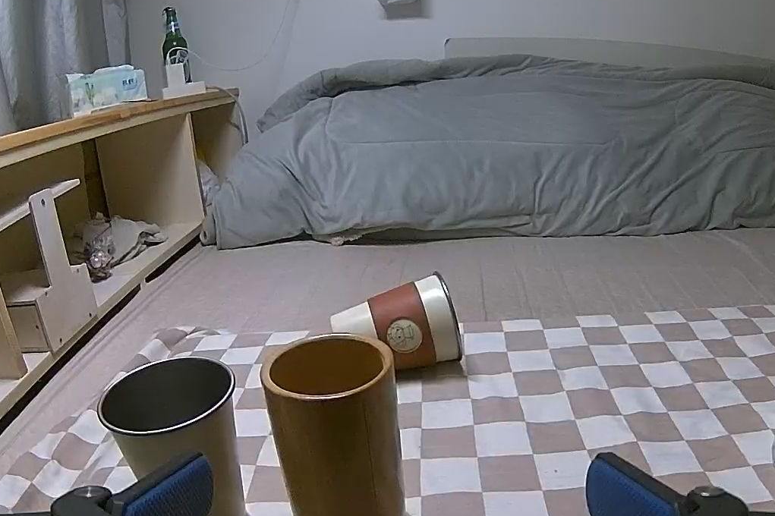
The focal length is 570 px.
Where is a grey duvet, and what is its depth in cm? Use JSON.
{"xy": [529, 146], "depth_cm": 110.0}
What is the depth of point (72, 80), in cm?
91.5
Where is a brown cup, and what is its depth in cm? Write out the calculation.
Location: (344, 481)
Opposite edges: (278, 458), (399, 441)
Span in the image = √((399 − 278)² + (458 − 441)²) = 122 px
Physical span ≈ 6.5 cm
Depth = focal length × physical span ÷ span in the image = 570 × 6.5 ÷ 122 = 30.4 cm
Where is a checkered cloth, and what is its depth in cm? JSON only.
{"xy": [504, 429], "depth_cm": 41.8}
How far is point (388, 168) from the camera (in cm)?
108.1
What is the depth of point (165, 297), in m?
0.865
